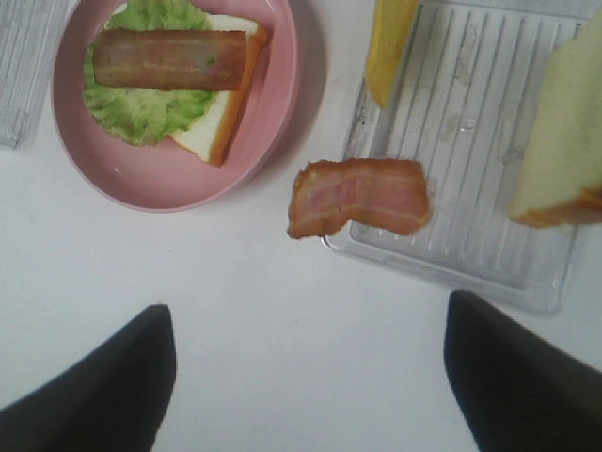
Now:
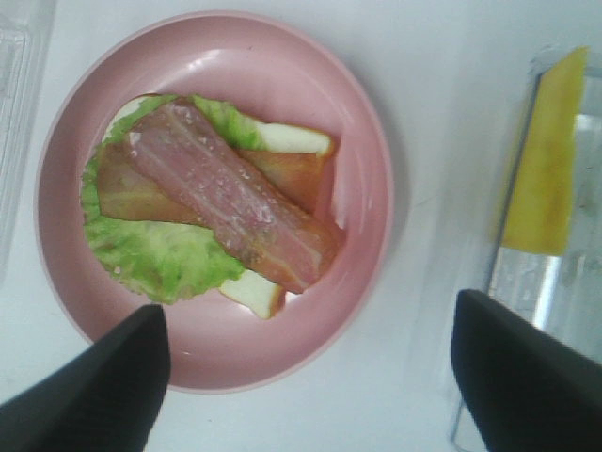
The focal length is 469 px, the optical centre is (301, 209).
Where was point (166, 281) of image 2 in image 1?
[136, 131]
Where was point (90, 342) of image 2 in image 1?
[82, 175]
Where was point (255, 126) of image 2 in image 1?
[204, 15]
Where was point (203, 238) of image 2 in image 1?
[164, 99]
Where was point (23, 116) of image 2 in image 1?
[55, 24]
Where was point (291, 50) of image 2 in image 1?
out of view
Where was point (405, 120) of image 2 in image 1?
[323, 14]
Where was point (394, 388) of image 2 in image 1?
hidden
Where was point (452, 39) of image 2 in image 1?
out of view
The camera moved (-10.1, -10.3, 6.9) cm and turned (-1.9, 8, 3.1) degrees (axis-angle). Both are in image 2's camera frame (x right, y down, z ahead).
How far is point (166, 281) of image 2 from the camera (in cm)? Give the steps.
Same point in image 1: (136, 131)
Lens distortion: small
With the camera's turn undone = (136, 131) rotated by (1.9, -8, -3.1) degrees = (52, 121)
Disparity in y = 121 − 281 = -160 px
Pixels from centre = 121 − 209 = -88 px
Depth = (focal length × move down − pixels from centre × move ahead) ÷ disparity = (469 × (-10.3) − (-88) × 6.9) ÷ (-160) = (-4830.7 − (-607.2)) ÷ (-160) = -4223.5 ÷ (-160) = 26.4 cm
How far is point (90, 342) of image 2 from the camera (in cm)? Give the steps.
Same point in image 1: (82, 175)
Lens distortion: small
With the camera's turn undone = (82, 175) rotated by (1.9, -8, -3.1) degrees = (-7, 171)
Disparity in y = 171 − 342 = -171 px
Pixels from centre = 171 − 209 = -38 px
Depth = (focal length × move down − pixels from centre × move ahead) ÷ disparity = (469 × (-10.3) − (-38) × 6.9) ÷ (-171) = (-4830.7 − (-262.2)) ÷ (-171) = -4568.5 ÷ (-171) = 26.7 cm
